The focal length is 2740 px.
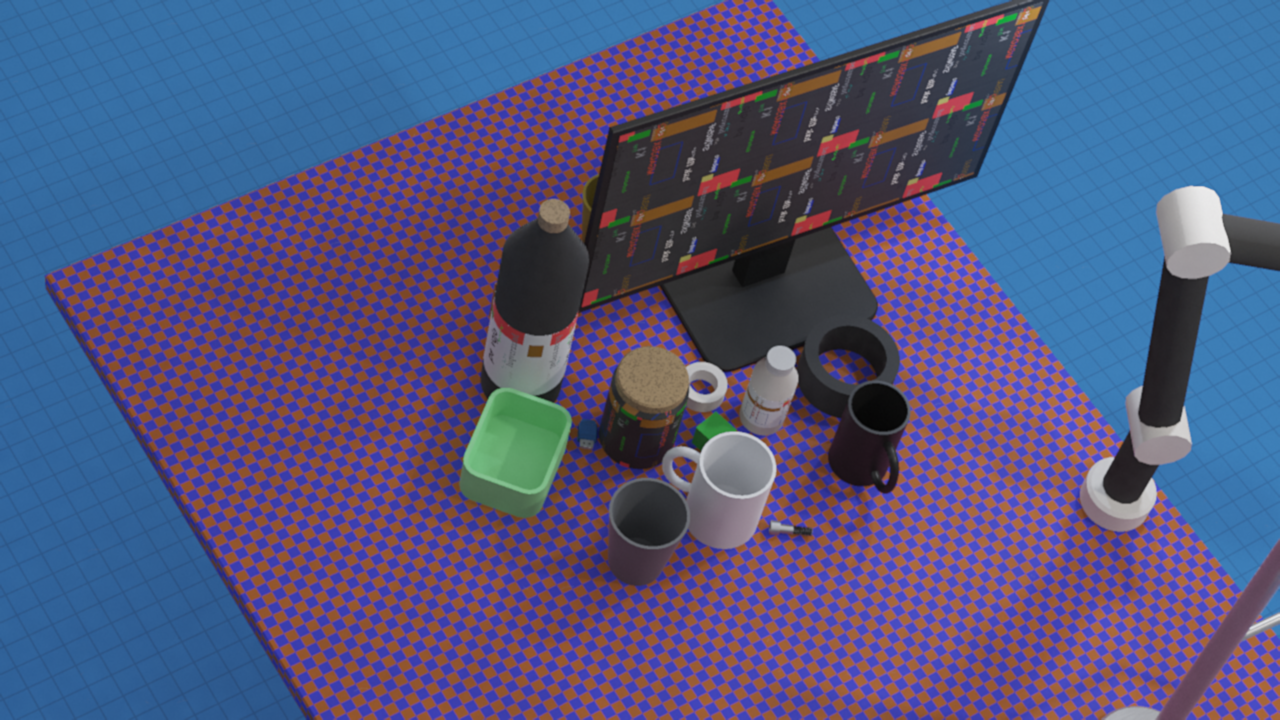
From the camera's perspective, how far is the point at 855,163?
9.553ft

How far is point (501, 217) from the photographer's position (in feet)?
10.052

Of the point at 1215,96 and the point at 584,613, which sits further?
the point at 1215,96

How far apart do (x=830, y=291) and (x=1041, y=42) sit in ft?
4.457

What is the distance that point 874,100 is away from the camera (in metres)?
2.820

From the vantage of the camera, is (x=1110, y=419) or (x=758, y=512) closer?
(x=758, y=512)

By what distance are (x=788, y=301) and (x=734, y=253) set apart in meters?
0.125

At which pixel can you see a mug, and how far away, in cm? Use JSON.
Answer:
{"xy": [870, 436], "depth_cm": 285.5}

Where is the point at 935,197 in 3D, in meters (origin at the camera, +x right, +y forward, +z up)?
(0.441, 4.085, 0.242)

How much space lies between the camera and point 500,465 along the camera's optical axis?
288.4 cm

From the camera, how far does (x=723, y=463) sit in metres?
2.873

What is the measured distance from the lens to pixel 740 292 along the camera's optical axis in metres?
3.042

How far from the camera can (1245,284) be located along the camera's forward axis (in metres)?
4.079

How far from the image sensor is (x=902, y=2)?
428.8 cm

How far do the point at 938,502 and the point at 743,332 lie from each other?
28.6 cm

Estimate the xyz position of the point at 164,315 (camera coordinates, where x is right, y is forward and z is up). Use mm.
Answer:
(-509, 2929, 48)

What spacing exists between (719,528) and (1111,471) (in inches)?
16.92

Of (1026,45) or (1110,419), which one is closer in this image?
(1026,45)
